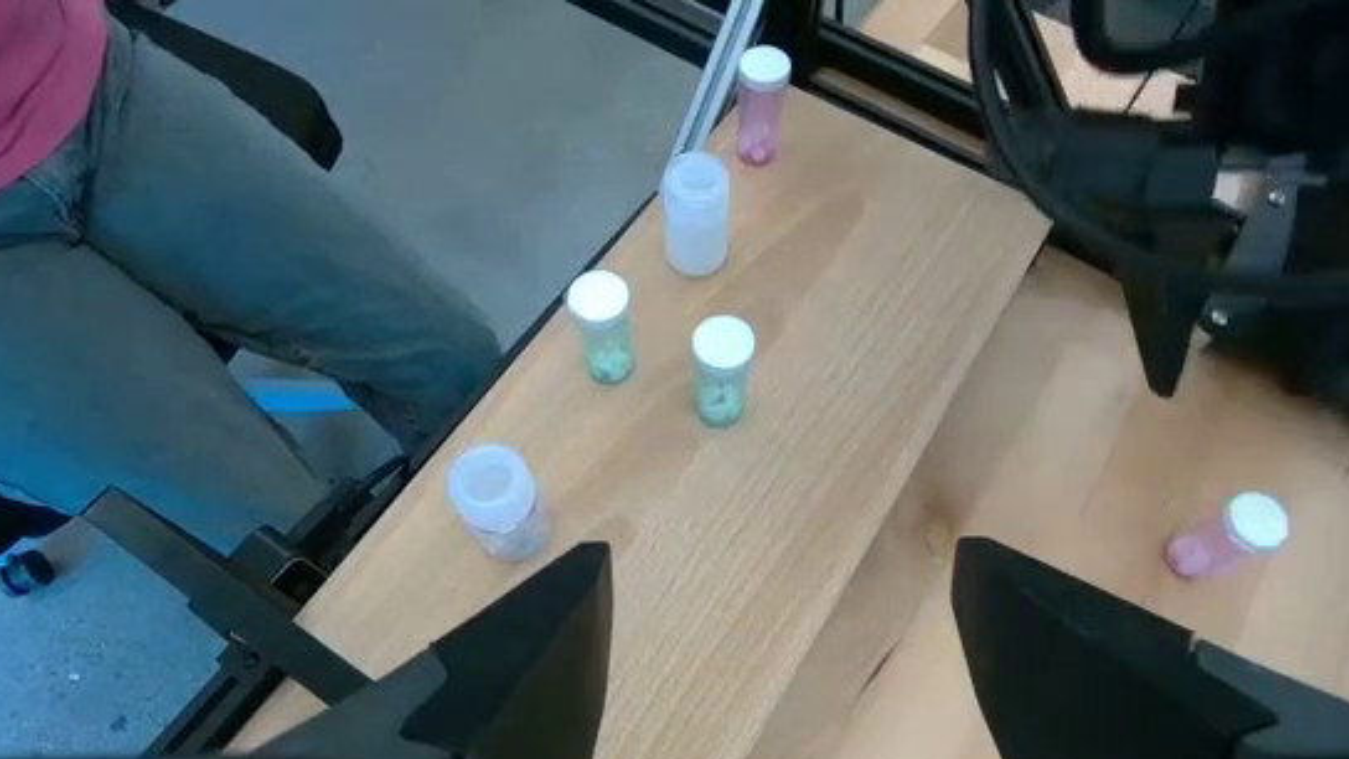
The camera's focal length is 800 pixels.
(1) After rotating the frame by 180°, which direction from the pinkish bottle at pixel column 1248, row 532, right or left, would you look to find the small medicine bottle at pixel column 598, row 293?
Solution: right
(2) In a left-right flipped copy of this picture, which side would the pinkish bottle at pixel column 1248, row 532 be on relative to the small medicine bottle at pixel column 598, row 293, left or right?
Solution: left
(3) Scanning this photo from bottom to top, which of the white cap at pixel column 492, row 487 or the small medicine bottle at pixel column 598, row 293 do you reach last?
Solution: the small medicine bottle
